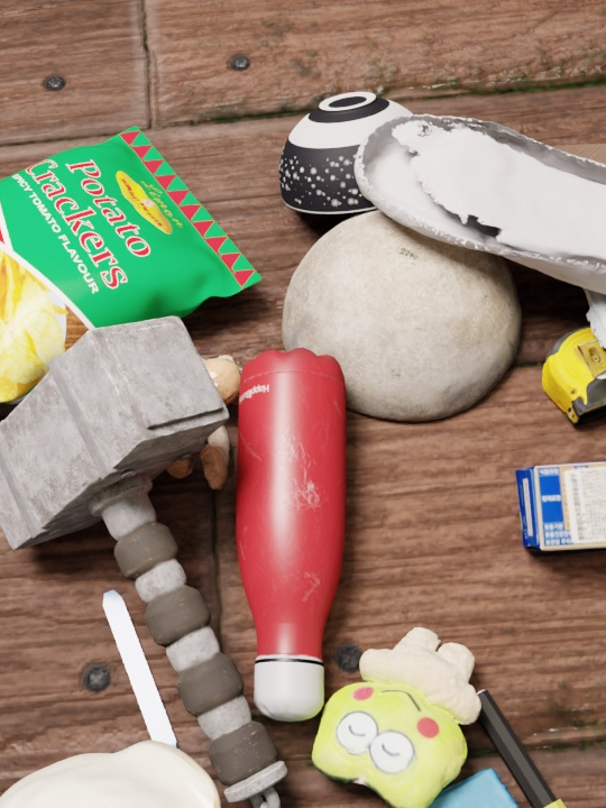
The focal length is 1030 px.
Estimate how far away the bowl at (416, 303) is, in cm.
74.8
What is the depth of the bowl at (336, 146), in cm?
78.6
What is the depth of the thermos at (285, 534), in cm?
67.5
